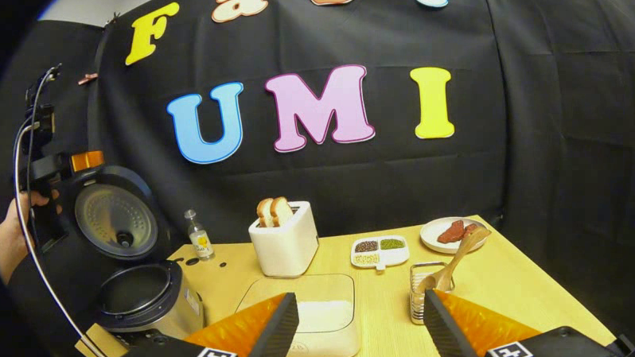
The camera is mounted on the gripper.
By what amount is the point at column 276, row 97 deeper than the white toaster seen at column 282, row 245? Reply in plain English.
The point at column 276, row 97 is farther by 9.5 in.
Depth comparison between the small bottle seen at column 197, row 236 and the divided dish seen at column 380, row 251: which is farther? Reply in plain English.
The small bottle is further away.
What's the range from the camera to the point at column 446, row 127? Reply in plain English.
The depth is 34.1 in.
